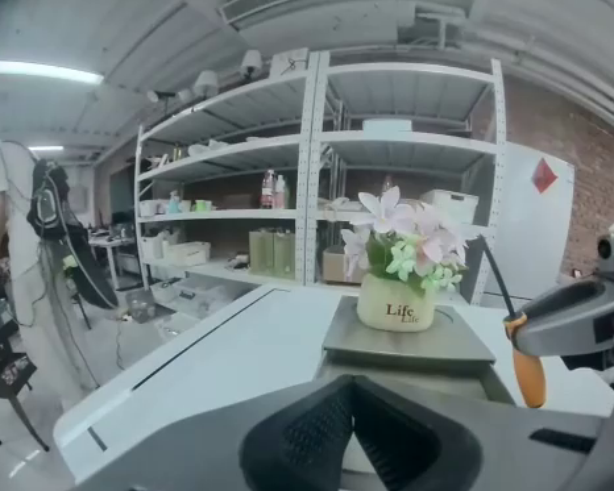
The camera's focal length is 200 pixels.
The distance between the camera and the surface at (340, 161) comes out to 61.8 inches.
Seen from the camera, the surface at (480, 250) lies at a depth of 31.8 inches.
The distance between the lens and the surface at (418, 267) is 7.6 inches.
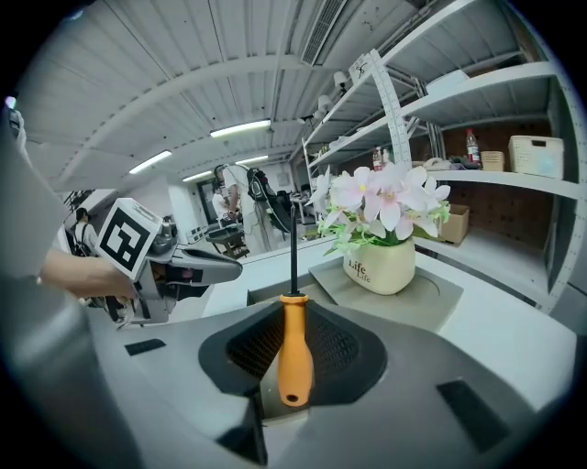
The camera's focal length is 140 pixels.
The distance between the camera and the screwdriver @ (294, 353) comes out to 3.6 inches.
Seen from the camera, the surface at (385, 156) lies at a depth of 36.1 inches.
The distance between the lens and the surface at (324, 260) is 16.5 inches.
